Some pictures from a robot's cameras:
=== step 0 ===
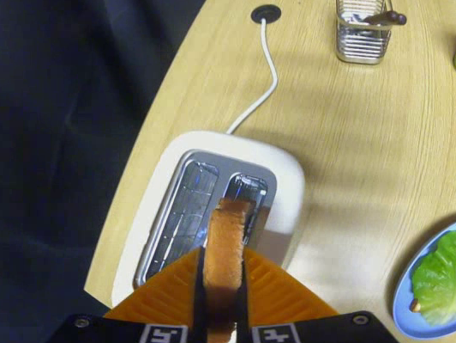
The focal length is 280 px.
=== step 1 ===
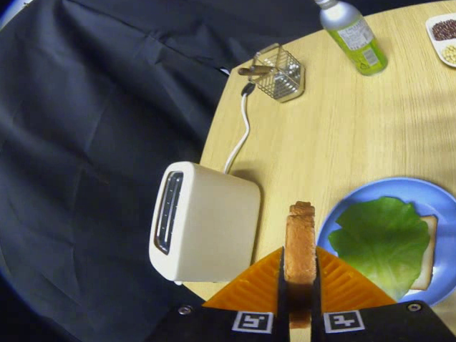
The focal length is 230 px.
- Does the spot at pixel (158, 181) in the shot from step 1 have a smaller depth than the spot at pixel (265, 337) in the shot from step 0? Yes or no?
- no
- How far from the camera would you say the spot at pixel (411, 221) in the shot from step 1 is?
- around 20.4 centimeters
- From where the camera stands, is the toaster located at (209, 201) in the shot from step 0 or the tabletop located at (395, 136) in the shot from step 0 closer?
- the toaster
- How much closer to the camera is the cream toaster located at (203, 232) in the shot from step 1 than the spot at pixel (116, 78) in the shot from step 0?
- 42.2 centimeters
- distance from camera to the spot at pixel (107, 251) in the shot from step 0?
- around 45.6 centimeters
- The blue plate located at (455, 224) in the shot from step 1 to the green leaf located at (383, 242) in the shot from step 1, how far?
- around 9.3 centimeters
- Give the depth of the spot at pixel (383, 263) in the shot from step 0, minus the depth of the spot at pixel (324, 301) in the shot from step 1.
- 22.9 centimeters
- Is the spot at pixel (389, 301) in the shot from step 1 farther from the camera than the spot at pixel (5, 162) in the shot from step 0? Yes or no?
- no
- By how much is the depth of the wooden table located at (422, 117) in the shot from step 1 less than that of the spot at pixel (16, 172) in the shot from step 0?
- 30.9 centimeters
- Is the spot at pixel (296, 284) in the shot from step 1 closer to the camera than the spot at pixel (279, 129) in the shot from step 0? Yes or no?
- yes
